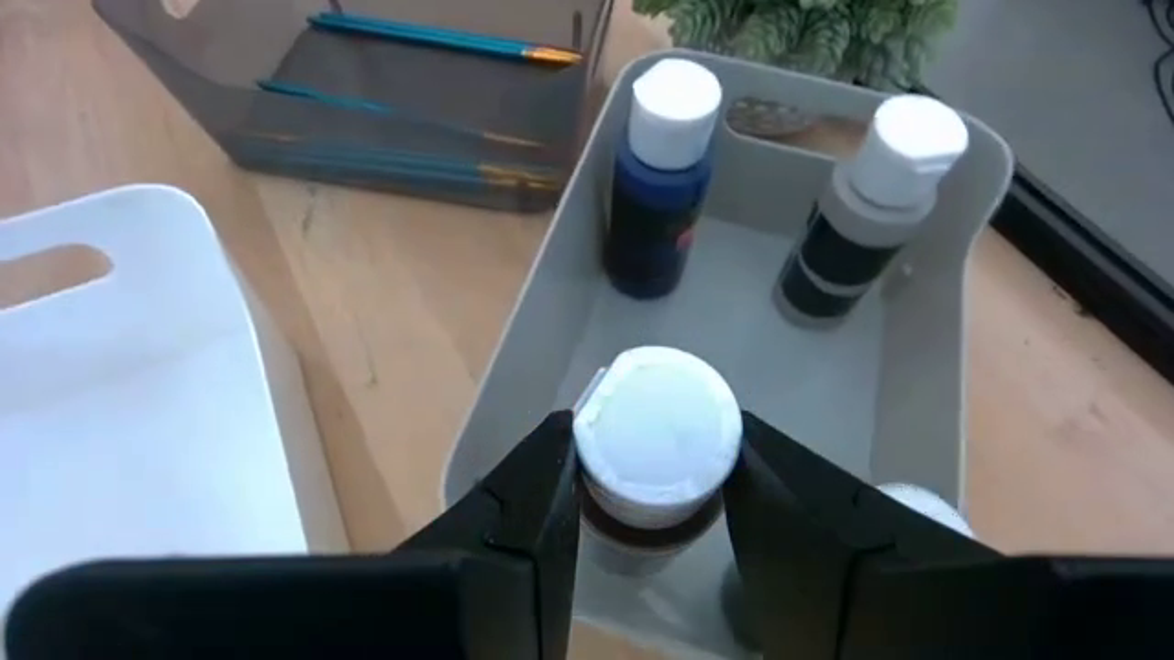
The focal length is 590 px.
(1) How wide should I open the fingers to get around the small bottle seen at (874, 204)?
a) 0.016 meters
b) 0.032 meters
Solution: b
(2) the white cap seen at (679, 88) broader than 0.058 meters
a) No
b) Yes
Solution: a
(3) The small bottle seen at (874, 204) from the white cap seen at (679, 88), distance?
a) 0.108 meters
b) 0.071 meters
Solution: b
(4) Let me know the depth of the white cap seen at (679, 88).
a) 0.120 meters
b) 0.177 meters
Solution: b
